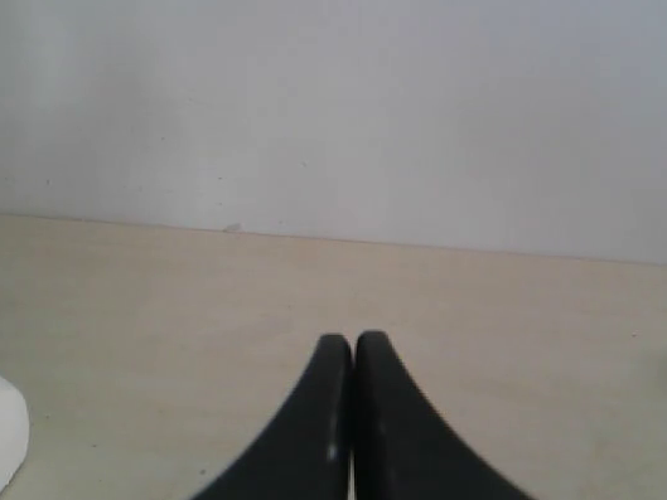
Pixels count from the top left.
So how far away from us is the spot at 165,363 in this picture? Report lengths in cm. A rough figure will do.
The camera is 52 cm from the spot at 165,363.
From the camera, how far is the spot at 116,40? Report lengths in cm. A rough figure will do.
66 cm.
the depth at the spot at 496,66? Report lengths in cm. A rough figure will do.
I'd estimate 62 cm.
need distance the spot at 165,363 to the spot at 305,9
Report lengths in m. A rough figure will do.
approx 0.37 m
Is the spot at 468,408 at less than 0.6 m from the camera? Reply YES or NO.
YES
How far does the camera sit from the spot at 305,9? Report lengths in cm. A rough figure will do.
That's 62 cm.
